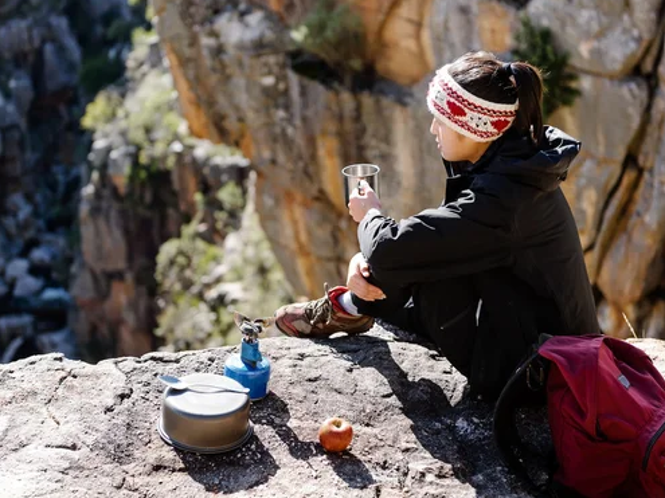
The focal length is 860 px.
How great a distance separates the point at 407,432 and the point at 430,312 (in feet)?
1.68

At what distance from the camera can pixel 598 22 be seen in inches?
408

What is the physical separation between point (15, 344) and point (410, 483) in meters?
29.3

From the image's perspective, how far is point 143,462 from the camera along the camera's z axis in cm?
326

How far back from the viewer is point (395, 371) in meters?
4.04

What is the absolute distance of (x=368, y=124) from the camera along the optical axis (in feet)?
43.3

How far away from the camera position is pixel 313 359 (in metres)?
4.14

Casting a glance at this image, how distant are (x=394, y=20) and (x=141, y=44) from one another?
68.9ft

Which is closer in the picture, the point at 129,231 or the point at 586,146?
the point at 586,146

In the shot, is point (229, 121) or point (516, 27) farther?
point (229, 121)

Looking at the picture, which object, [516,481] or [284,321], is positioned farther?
[284,321]

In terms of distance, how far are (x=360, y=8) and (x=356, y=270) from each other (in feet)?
31.2

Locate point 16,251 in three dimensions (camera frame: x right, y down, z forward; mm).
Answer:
(-13048, 111, 35318)

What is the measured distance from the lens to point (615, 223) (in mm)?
11201

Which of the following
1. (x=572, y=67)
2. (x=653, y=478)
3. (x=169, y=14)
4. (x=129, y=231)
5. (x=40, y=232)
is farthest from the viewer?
(x=40, y=232)

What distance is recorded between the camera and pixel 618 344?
3215mm

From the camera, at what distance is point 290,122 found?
14000 mm

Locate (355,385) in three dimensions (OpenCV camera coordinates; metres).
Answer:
(0.10, 0.62, 3.90)

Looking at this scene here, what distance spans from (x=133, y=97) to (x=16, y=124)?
10812mm

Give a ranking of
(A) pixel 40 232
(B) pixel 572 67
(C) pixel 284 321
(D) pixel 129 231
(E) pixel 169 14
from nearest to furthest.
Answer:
(C) pixel 284 321 < (B) pixel 572 67 < (E) pixel 169 14 < (D) pixel 129 231 < (A) pixel 40 232

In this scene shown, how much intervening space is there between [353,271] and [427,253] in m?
0.71

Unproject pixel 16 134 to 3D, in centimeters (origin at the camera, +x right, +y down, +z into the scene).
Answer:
(-1392, -504, 3770)

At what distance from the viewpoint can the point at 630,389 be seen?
301cm
